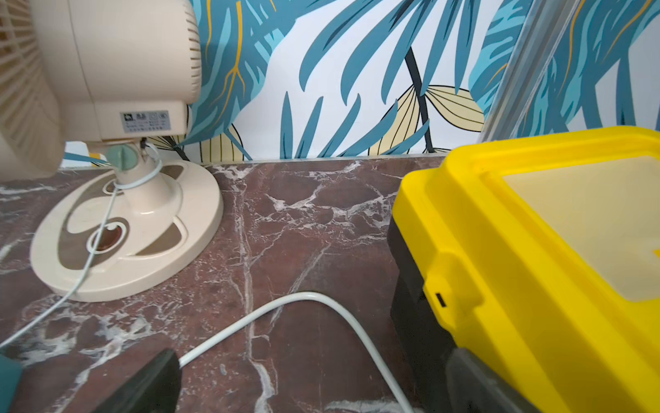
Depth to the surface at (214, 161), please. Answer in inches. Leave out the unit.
19.3
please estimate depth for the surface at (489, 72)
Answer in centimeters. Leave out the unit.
43.9
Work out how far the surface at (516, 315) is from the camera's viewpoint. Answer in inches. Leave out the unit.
4.5
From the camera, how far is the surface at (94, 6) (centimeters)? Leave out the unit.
20.5
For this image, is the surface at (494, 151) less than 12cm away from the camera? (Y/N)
N
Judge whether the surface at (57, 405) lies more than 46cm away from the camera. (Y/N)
N
